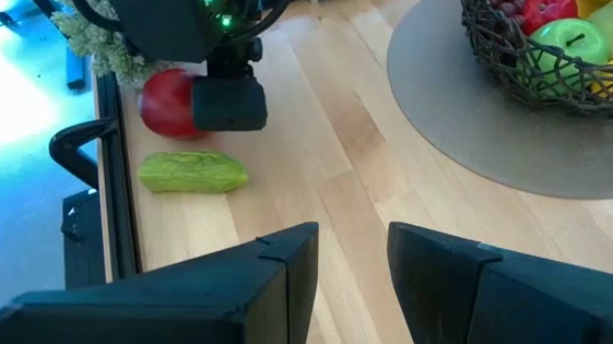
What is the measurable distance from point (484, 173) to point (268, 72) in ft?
1.00

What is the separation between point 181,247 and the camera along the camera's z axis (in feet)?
1.21

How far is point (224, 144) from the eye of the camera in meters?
0.43

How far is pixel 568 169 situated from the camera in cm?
34.9

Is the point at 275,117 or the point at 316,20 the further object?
the point at 316,20

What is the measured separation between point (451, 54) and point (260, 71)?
25.8 centimetres

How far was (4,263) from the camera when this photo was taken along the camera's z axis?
1.34 metres

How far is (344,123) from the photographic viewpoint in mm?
426

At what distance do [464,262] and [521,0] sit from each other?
45.0 cm

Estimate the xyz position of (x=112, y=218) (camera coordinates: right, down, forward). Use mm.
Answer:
(-208, 50, 386)

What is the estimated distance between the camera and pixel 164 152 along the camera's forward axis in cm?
40.4

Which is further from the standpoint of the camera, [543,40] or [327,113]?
[327,113]

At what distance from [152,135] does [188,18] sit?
0.27 meters

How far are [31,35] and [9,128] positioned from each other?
2.495ft

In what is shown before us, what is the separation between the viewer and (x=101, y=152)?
0.44 m

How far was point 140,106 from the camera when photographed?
41.0 cm

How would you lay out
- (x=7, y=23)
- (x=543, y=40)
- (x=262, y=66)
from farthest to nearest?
(x=7, y=23)
(x=262, y=66)
(x=543, y=40)

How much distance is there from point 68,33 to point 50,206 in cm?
131.5

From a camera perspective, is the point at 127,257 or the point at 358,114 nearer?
the point at 127,257

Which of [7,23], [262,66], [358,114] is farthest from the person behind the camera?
[7,23]

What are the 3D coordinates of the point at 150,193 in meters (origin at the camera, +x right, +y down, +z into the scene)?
(-0.177, 0.025, 0.409)

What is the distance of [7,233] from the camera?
1416 millimetres

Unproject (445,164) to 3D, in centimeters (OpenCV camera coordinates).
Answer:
(15.1, -0.8, 37.9)
